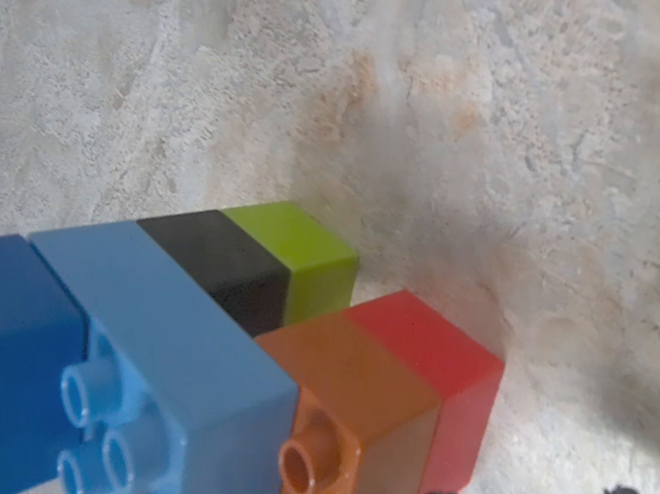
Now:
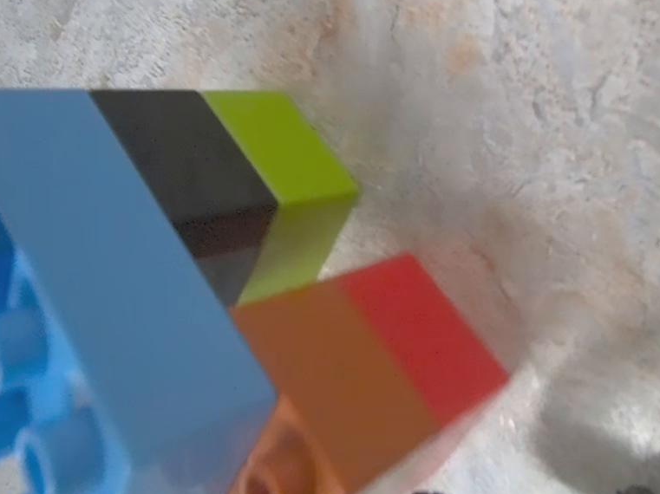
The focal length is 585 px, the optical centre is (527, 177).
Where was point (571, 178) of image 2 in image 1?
[558, 221]
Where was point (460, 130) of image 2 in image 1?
[466, 182]
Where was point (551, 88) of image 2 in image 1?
[540, 145]
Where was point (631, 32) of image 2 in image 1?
[603, 98]
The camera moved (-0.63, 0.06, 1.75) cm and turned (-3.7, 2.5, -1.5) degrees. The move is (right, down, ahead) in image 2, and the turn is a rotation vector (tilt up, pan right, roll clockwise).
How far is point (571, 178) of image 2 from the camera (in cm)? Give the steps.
Same point in image 1: (558, 221)
Lens distortion: small
With the camera's turn undone = (558, 221) rotated by (3.7, -2.5, 1.5) degrees = (532, 184)
Disparity in x = 532 - 571 = -39 px
Pixels from centre = 532 - 527 = 5 px
Depth = (focal length * move right - pixels from centre * move ahead) / disparity = (585 * (-0.63) - 5 * 1.75) / (-39) = (-368.55 - 8.75) / (-39) = -377.3 / (-39) = 9.7 cm
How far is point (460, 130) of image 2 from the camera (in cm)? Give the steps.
Same point in image 1: (466, 182)
Lens distortion: small
With the camera's turn undone = (466, 182) rotated by (3.7, -2.5, 1.5) degrees = (440, 142)
Disparity in x = 440 - 460 = -20 px
Pixels from centre = 440 - 527 = -87 px
Depth = (focal length * move right - pixels from centre * move ahead) / disparity = (585 * (-0.63) - (-87) * 1.75) / (-20) = (-368.55 - (-152.25)) / (-20) = -216.3 / (-20) = 10.8 cm
